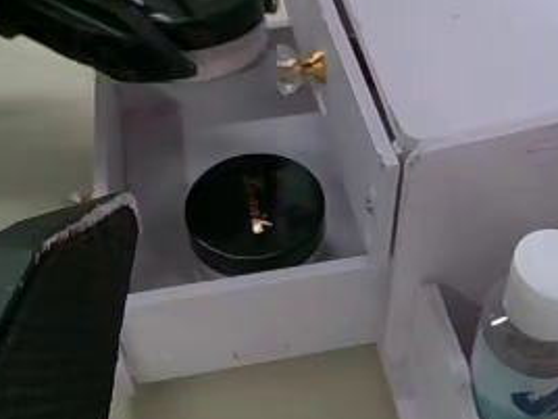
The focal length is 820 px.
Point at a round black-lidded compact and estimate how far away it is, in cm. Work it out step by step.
Position in the image: (257, 203)
Endpoints: (186, 224), (324, 203)
Size in pixels = √((324 − 186)² + (224 − 203)²) = 140 px
Real size ≈ 5.2 cm
Depth = focal length × real size / size in pixels = 820 × 5.2 / 140 = 30.5 cm
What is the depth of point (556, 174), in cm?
24.3
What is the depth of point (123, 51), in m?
0.281
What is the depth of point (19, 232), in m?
0.078
